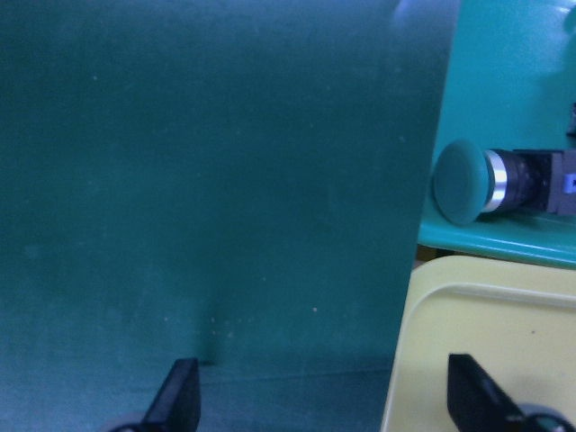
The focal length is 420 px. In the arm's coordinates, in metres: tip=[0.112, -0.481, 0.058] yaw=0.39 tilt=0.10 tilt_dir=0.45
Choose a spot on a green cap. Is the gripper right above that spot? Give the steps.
Green cap: at (461, 171)
Spot straight below the gripper: (320, 366)
Offset right in the picture ≈ 0.070 m
Offset up in the picture ≈ 0.072 m
Picture right, in the arm's axes = (cos(yaw), sin(yaw)) = (cos(0.39), sin(0.39)) = (0.925, 0.380)
Picture up, in the arm's axes = (-sin(yaw), cos(yaw)) = (-0.380, 0.925)
Move = offset right × picture right + offset up × picture up = 0.070 × (0.925, 0.380) + 0.072 × (-0.380, 0.925) = (0.037, 0.093) m
New position = tip + move = (0.112, -0.481) + (0.037, 0.093) = (0.149, -0.388) m
Distance to move = √(0.037² + 0.093²) = 0.100 m
Lined up (within 0.02 m)? 0.100 ≥ 0.02, so no
